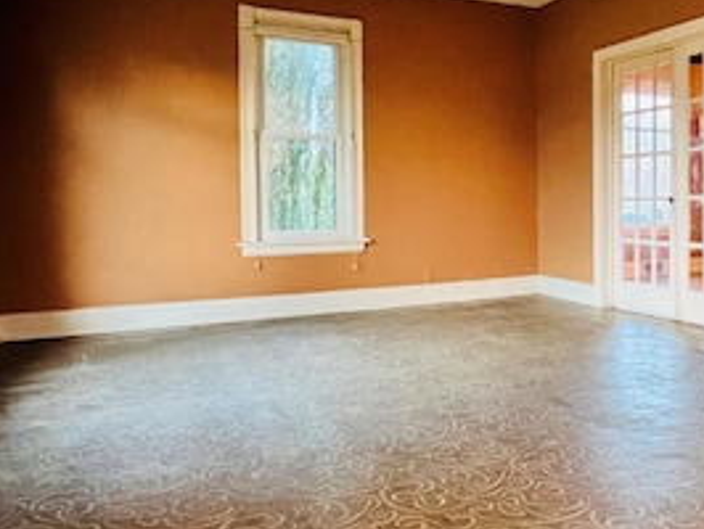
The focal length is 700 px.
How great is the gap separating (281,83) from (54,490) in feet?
11.9

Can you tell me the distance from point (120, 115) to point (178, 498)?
11.3ft

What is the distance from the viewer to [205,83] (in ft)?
17.2

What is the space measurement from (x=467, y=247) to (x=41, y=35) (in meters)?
3.39

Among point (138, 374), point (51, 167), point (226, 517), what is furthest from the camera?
point (51, 167)

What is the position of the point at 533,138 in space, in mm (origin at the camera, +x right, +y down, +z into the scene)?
(1671, -1150, 6063)

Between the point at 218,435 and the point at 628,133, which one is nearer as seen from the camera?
the point at 218,435

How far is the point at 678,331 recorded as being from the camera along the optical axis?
4332 millimetres

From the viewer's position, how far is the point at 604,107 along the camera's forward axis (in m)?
5.26

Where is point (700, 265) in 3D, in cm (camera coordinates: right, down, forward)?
(246, 1, 451)

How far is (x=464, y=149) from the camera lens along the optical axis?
5.87 metres

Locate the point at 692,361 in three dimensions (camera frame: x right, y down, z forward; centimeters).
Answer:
(188, 53, 357)

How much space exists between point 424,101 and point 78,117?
2480 millimetres

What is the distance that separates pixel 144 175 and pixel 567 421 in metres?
3.58

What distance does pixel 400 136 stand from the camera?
18.7 ft

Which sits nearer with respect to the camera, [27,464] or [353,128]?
[27,464]

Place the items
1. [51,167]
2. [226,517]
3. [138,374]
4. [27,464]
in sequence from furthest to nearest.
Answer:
[51,167]
[138,374]
[27,464]
[226,517]

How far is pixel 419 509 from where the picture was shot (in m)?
2.09

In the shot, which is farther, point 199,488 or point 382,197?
point 382,197

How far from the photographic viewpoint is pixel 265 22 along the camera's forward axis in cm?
533

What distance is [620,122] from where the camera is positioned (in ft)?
17.0

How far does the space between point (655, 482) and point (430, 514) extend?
715 millimetres

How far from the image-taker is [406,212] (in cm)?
577
